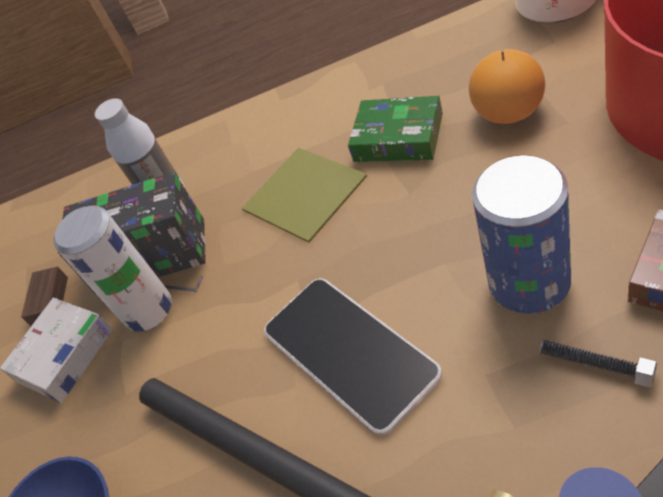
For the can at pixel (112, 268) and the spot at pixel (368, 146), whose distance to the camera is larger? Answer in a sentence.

Of the can at pixel (112, 268) and the spot at pixel (368, 146), the more distant from the viewpoint is the spot at pixel (368, 146).

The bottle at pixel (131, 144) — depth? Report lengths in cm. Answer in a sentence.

The bottle at pixel (131, 144) lies at roughly 72.3 centimetres from the camera.

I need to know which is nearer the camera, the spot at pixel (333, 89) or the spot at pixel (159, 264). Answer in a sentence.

Weighing the spot at pixel (333, 89) against the spot at pixel (159, 264) for camera distance, the nearer is the spot at pixel (159, 264).

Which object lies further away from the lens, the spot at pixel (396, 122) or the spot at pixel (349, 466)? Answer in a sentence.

Ranking the spot at pixel (396, 122) and the spot at pixel (349, 466) by depth, the farther comes out as the spot at pixel (396, 122).

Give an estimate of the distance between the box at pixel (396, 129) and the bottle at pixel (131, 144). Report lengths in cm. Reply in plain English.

Straight-line distance, the box at pixel (396, 129) to the bottle at pixel (131, 144): 26.8 centimetres.

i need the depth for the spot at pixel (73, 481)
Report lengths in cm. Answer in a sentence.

Seen from the camera, the spot at pixel (73, 481) lies at a depth of 59.9 centimetres.

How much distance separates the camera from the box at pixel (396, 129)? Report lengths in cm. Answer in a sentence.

The camera depth at the box at pixel (396, 129) is 73.5 centimetres.

